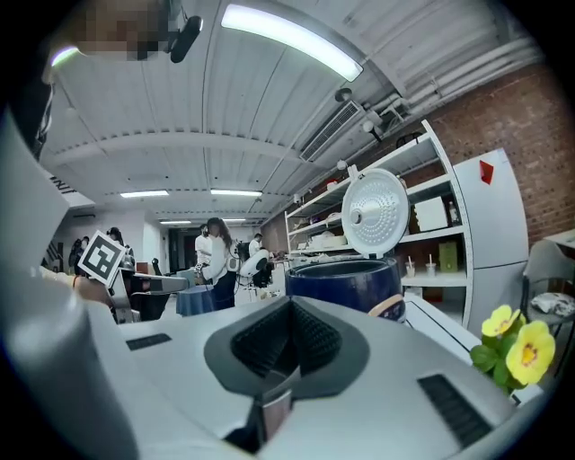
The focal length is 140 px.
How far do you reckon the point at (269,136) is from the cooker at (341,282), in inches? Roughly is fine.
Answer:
About 95in, straight-line.
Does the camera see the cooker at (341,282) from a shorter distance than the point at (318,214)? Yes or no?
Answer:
Yes
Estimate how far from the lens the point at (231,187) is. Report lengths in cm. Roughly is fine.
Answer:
Its depth is about 338cm.
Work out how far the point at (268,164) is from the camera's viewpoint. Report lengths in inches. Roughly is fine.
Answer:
The depth is 106in.
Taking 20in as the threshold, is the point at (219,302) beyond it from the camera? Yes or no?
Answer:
Yes
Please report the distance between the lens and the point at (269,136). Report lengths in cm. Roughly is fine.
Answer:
The point at (269,136) sits about 193cm away.
